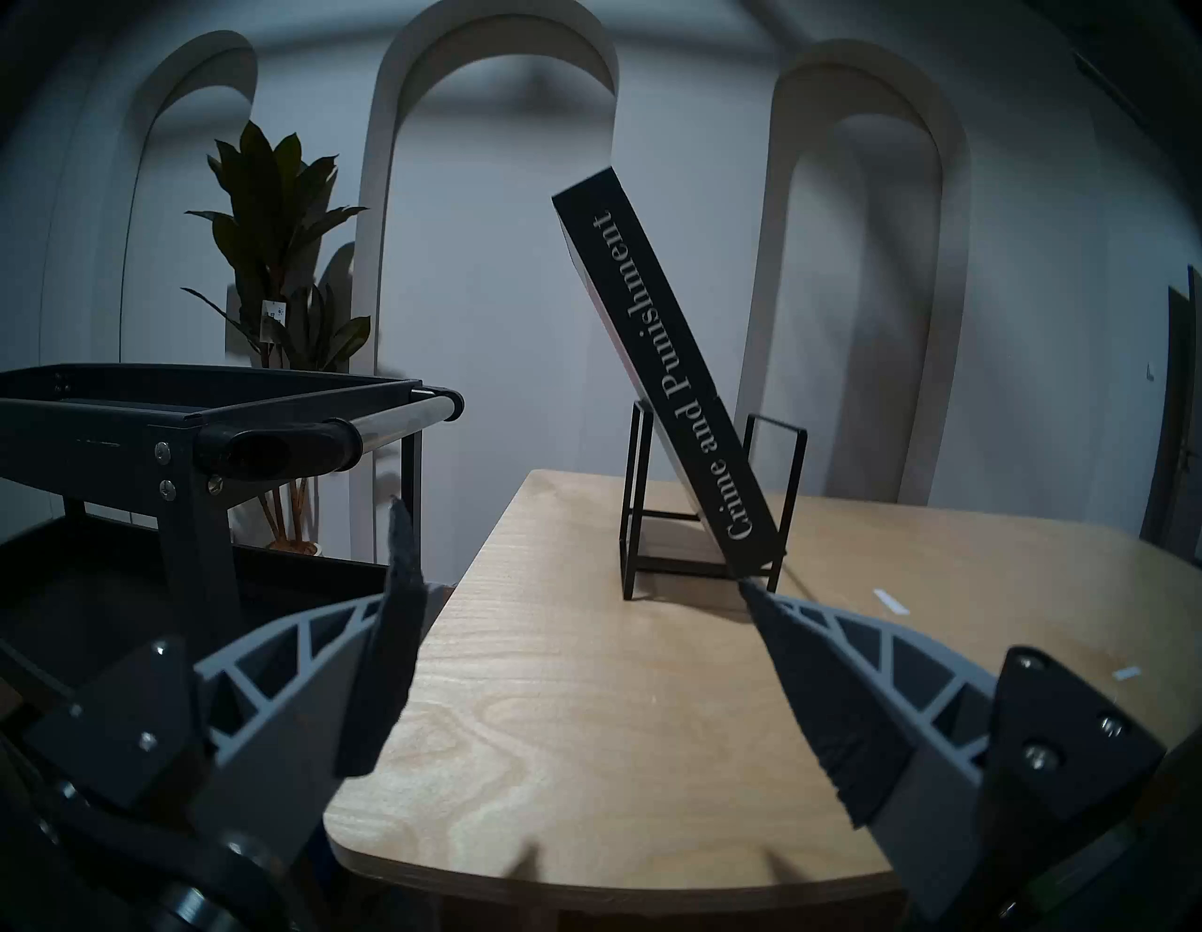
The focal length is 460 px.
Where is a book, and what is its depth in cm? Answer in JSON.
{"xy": [620, 270], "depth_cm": 26.1}
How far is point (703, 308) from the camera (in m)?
1.43
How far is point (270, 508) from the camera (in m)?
1.50
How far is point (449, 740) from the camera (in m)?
0.20
